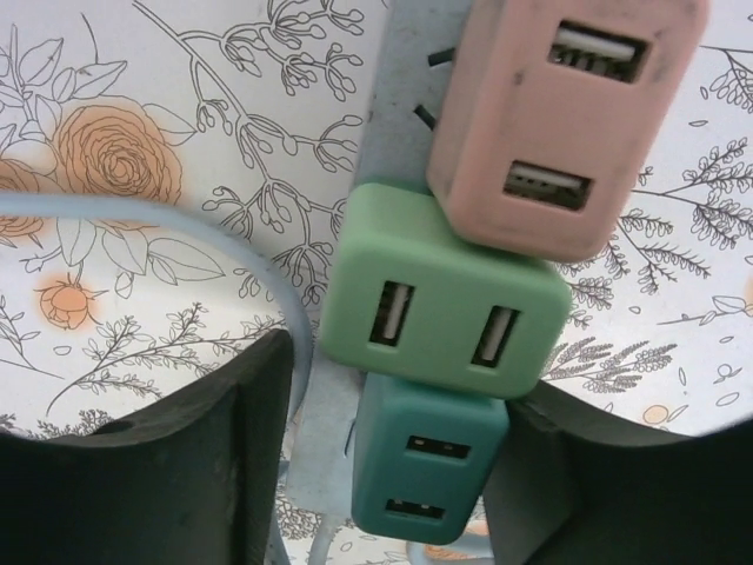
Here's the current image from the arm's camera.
Prompt: Is the strip of image to the left of the pink plug at [554, 117] narrower than the strip to its right?
A. no
B. yes
Response: A.

Prompt: If you stood in front of the camera looking at it, would the pink plug at [554, 117] be on your left?
A. yes
B. no
Response: A.

